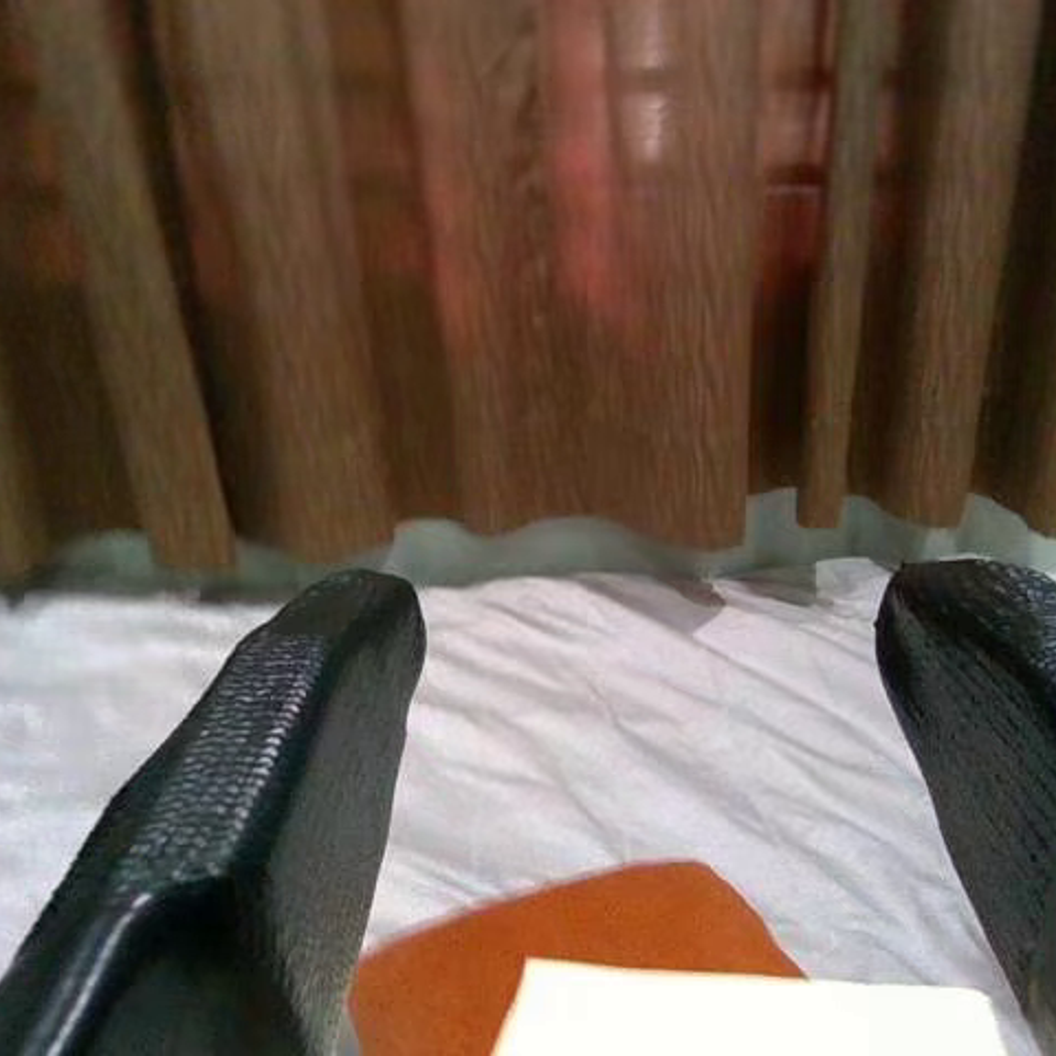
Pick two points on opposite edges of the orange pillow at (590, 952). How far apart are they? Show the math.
Real size ≈ 22.3 cm
Endpoints: (353, 1012), (754, 911)
Size in pixels = √((754 − 353)² + (1012 − 911)²) = 414 px
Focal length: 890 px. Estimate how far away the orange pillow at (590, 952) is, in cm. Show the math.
Depth = focal length × real size / size in pixels = 890 × 22.3 / 414 = 47.9 cm
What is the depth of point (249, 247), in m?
0.78
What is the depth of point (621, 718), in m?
0.78
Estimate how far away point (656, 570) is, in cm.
100.4
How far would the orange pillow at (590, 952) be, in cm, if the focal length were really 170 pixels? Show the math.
Depth = focal length × real size / size in pixels = 170 × 22.3 / 414 = 9.2 cm
